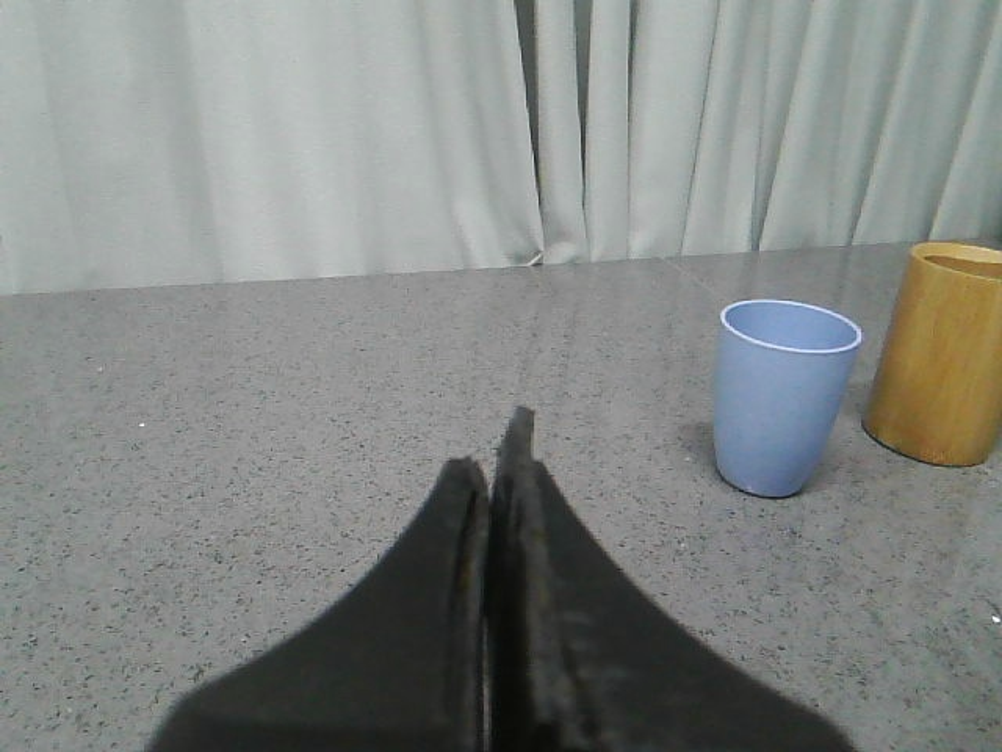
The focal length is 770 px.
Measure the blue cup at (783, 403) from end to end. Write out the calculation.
Actual span ≈ 12.1 cm
Edges: (775, 497), (793, 302)
Span in pixels = sqrt((793 - 775)^2 + (497 - 302)^2) = 196 px
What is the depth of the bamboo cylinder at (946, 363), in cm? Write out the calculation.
Actual span ≈ 14.8 cm
Edges: (923, 459), (976, 246)
Span in pixels = sqrt((976 - 923)^2 + (459 - 246)^2) = 219 px
Depth = focal length * actual span / span in pixels = 770 * 14.8 / 219 = 52.0 cm
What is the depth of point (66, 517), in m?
0.433
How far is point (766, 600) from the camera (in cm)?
39.2
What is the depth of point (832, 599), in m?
0.396
